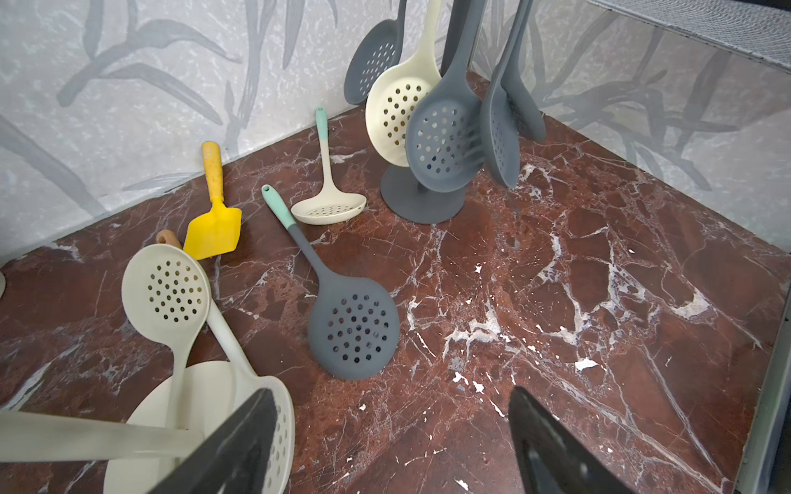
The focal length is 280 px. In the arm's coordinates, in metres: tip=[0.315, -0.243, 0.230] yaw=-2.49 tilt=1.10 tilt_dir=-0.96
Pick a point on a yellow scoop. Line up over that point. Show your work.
Yellow scoop: at (214, 227)
Going straight down, the gripper lands at: (380, 442)
Offset right in the picture ≈ -0.231 m
Offset up in the picture ≈ 0.229 m
Picture right, in the arm's axes = (cos(yaw), sin(yaw)) = (cos(-2.49), sin(-2.49)) = (-0.795, -0.606)
Picture up, in the arm's axes = (-sin(yaw), cos(yaw)) = (0.606, -0.795)
Move = offset right · picture right + offset up · picture up = -0.231 · (-0.795, -0.606) + 0.229 · (0.606, -0.795) = (0.322, -0.042) m
Target = tip + move = (0.315, -0.243) + (0.322, -0.042) = (0.637, -0.285) m
Distance to move = √(0.322² + (-0.042)²) = 0.325 m
Lined up before the move (within 0.02 m)? 0.325 ≥ 0.02, so no
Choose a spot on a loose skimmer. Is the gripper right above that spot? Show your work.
Loose skimmer: at (353, 334)
Going straight down, the gripper lands at: (380, 442)
Offset right in the picture ≈ -0.030 m
Offset up in the picture ≈ 0.087 m
Picture right, in the arm's axes = (cos(yaw), sin(yaw)) = (cos(-2.49), sin(-2.49)) = (-0.795, -0.606)
Picture up, in the arm's axes = (-sin(yaw), cos(yaw)) = (0.606, -0.795)
Move = offset right · picture right + offset up · picture up = -0.030 · (-0.795, -0.606) + 0.087 · (0.606, -0.795) = (0.077, -0.051) m
Target = tip + move = (0.315, -0.243) + (0.077, -0.051) = (0.392, -0.294) m
Distance to move = √(0.077² + (-0.051)²) = 0.092 m
Lined up (within 0.02 m)? 0.092 ≥ 0.02, so no
